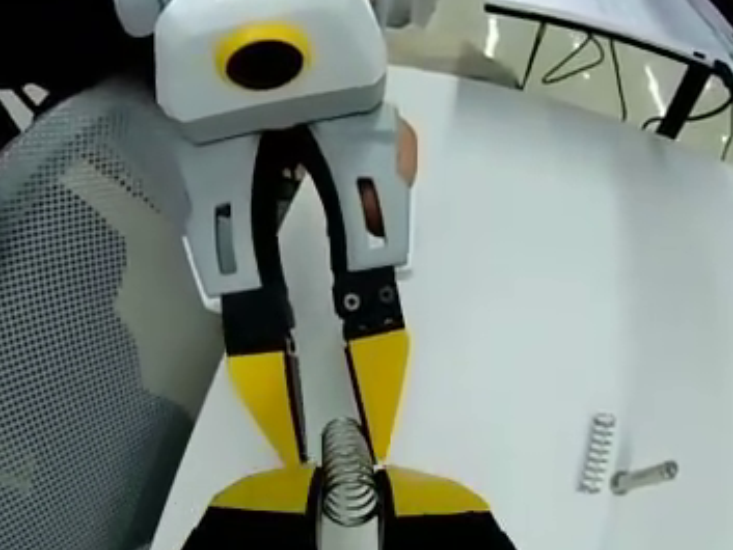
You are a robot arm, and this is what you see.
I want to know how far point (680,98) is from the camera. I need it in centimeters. 47.7 cm
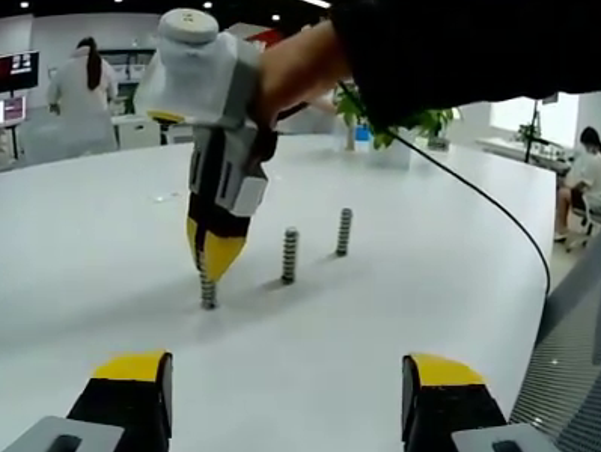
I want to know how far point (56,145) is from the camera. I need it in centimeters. 94.6 cm
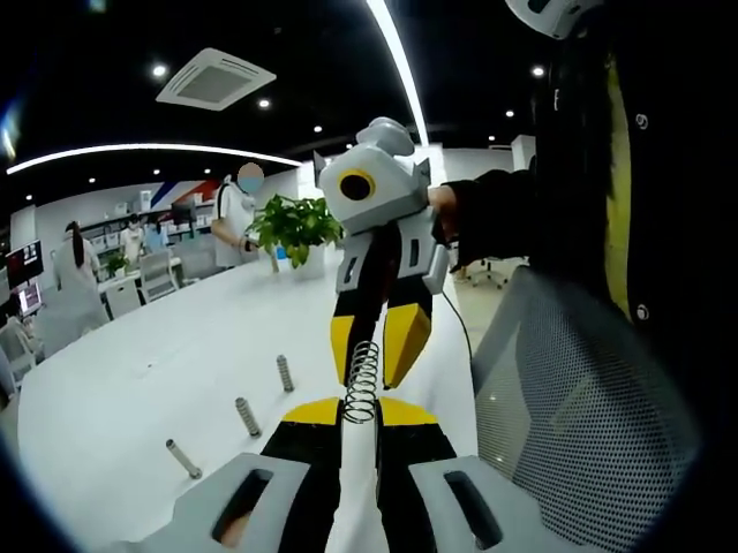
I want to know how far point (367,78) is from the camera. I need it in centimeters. 248.9 cm
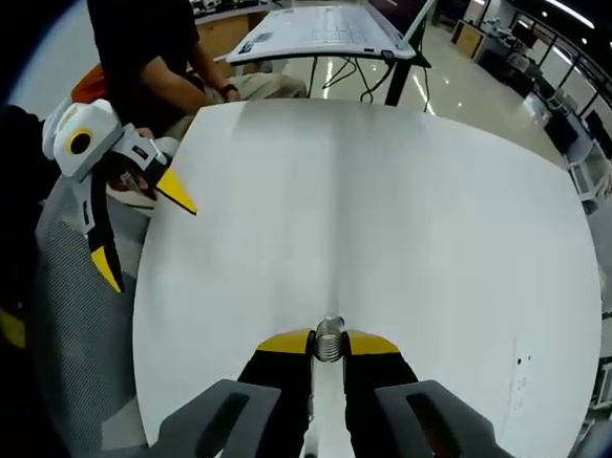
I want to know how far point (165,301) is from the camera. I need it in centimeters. 23.4 cm
